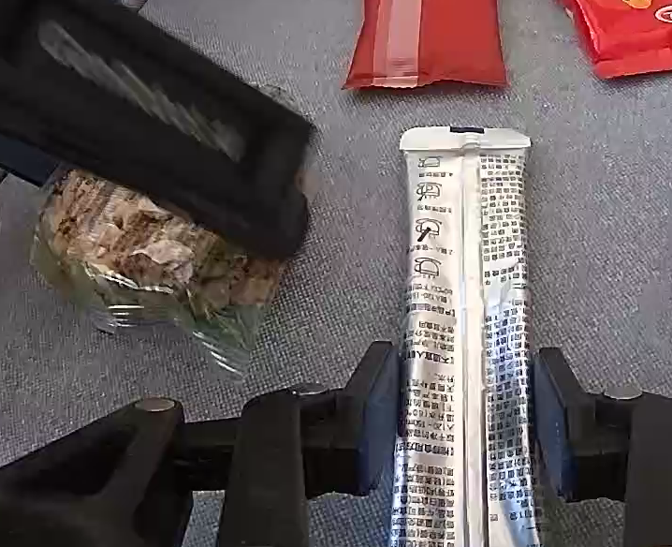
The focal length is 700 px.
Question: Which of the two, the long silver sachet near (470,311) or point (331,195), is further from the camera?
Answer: point (331,195)

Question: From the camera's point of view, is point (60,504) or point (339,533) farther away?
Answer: point (339,533)

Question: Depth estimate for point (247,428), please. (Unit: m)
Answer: 0.090

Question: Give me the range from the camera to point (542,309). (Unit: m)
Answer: 0.180

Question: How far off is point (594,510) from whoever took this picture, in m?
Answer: 0.133

